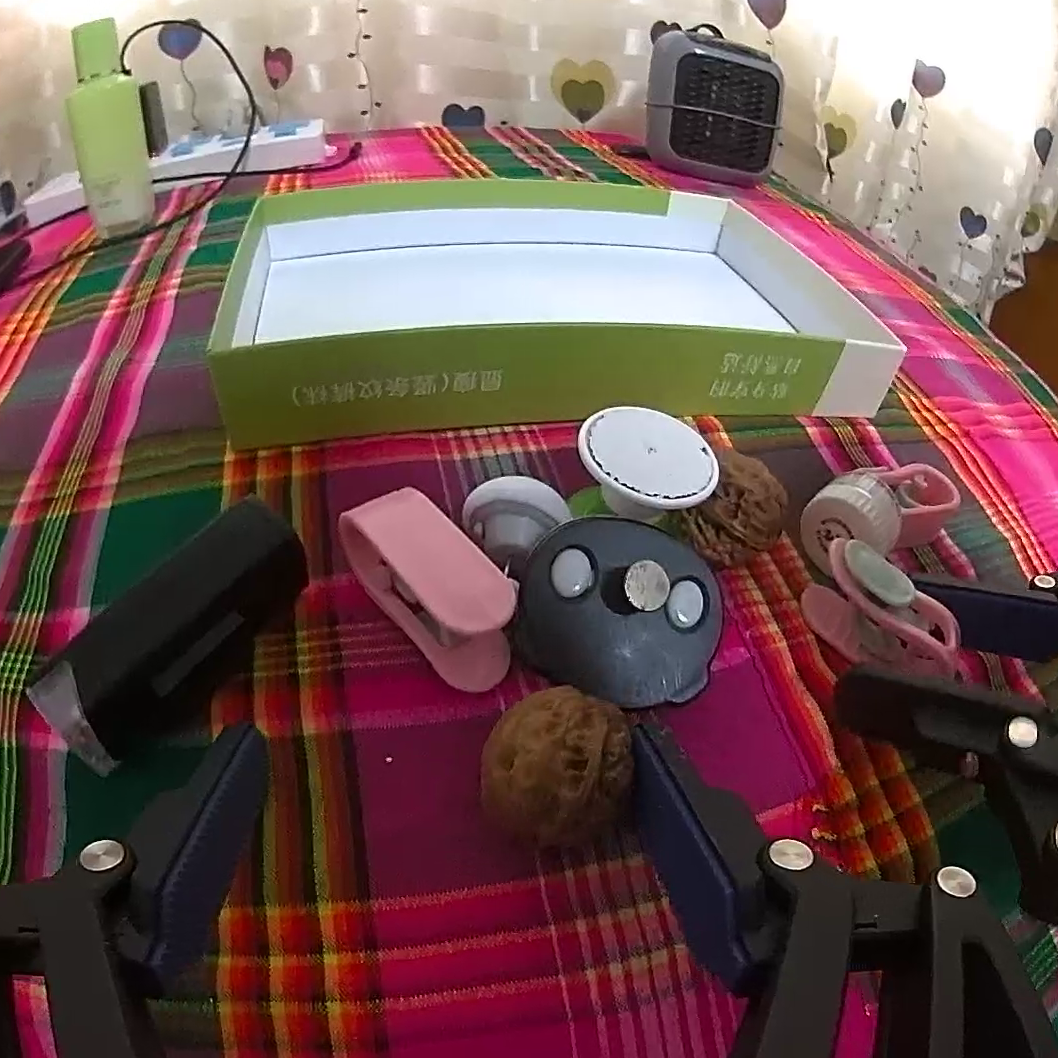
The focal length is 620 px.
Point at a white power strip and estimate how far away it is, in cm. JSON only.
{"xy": [286, 146], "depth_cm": 37.3}
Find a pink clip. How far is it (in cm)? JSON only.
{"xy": [414, 561], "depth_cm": 12.5}
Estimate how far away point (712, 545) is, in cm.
14.2
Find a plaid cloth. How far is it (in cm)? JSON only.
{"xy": [425, 1003], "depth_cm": 9.1}
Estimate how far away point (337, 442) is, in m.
0.178
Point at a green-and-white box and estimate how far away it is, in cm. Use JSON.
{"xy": [420, 304], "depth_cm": 23.1}
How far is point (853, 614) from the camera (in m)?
0.134
